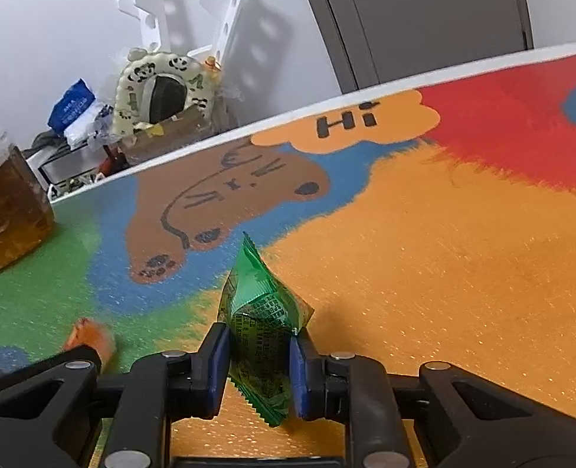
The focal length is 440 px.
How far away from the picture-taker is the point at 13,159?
35.8cm

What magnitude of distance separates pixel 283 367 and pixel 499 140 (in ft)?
0.686

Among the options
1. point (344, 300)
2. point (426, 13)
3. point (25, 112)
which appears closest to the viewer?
point (344, 300)

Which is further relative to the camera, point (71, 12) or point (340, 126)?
point (71, 12)

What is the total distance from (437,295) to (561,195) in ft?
0.303

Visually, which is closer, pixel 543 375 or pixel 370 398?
pixel 370 398

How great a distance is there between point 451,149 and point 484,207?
65 mm

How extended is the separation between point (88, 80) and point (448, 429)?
2.053m

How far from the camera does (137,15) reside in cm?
150.6

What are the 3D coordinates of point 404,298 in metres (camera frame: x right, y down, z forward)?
(0.052, 0.029, 0.190)

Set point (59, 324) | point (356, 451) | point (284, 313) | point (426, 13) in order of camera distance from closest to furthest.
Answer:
point (356, 451), point (284, 313), point (59, 324), point (426, 13)

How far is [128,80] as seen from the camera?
54.55 inches

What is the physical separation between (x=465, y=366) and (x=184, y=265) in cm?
17.9

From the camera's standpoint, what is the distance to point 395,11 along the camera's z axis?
1.509 meters

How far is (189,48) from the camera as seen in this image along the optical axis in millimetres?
1629

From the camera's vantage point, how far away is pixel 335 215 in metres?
0.254

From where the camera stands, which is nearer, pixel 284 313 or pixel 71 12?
pixel 284 313

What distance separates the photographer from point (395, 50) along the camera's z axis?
1.608 metres

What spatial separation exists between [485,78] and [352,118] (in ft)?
0.392

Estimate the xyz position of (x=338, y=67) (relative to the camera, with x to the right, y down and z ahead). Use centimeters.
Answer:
(20.9, -66.4, 167.6)

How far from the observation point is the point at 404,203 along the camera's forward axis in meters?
0.241

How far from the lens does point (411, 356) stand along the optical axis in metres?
0.166

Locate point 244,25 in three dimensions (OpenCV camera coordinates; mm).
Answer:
(-162, -817, 1586)
